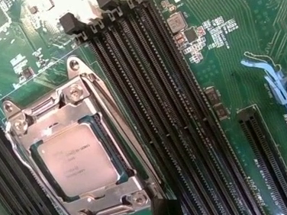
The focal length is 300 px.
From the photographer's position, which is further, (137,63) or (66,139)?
(66,139)

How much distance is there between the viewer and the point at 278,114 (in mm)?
135

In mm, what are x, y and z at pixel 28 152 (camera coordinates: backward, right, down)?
(-180, -70, 27)

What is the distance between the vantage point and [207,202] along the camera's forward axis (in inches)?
6.22

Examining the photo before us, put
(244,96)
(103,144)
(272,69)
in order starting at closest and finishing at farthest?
(272,69), (244,96), (103,144)

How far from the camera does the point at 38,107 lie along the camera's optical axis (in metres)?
0.167

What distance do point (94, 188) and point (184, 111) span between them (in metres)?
0.072

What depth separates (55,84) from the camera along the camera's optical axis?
0.544 feet

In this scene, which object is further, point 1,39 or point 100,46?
point 1,39

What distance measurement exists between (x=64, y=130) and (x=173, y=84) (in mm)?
66

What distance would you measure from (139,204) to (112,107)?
5.7cm

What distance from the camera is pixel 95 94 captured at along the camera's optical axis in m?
0.155

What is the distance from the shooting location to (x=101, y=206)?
0.579ft

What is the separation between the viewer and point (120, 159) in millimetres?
162

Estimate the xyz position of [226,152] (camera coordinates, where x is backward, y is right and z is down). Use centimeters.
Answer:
(-14.4, 4.0, 2.2)

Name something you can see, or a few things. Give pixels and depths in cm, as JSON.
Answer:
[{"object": "cpu cover", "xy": [50, 116], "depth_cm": 16.6}, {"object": "green motherboard", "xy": [232, 37], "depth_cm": 13.1}]

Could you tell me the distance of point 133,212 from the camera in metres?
0.171

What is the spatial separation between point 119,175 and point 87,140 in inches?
1.04
